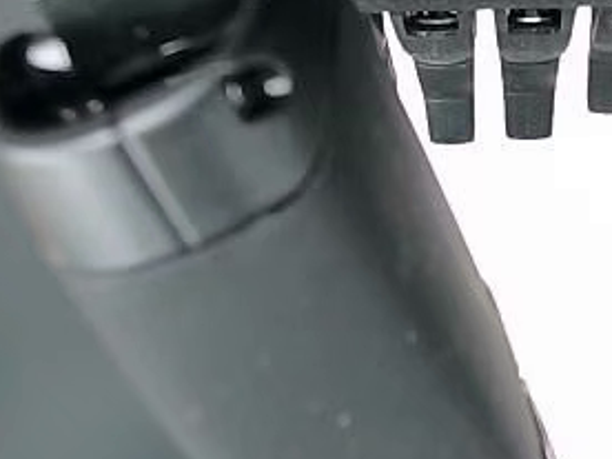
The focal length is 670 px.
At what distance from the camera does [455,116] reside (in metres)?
0.170

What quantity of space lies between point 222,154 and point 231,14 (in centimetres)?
1.2

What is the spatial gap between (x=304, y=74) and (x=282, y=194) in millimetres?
11

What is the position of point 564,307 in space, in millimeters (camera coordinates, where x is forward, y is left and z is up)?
(515, -208, -63)

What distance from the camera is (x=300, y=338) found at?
6.7cm

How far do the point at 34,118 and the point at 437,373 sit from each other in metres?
0.046

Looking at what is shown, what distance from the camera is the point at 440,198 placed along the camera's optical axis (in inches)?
2.89

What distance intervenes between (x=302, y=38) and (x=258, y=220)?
0.054ft

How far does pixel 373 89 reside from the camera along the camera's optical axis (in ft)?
0.216

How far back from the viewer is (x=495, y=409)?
8.1cm

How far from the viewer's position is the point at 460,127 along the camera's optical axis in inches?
6.87

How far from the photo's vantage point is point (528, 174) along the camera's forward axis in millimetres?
518

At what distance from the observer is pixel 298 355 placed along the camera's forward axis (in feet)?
0.222

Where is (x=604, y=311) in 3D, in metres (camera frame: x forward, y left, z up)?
(0.499, -0.235, -0.066)

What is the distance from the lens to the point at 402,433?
0.075m

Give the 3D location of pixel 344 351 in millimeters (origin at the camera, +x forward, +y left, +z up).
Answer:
(68, -4, -12)
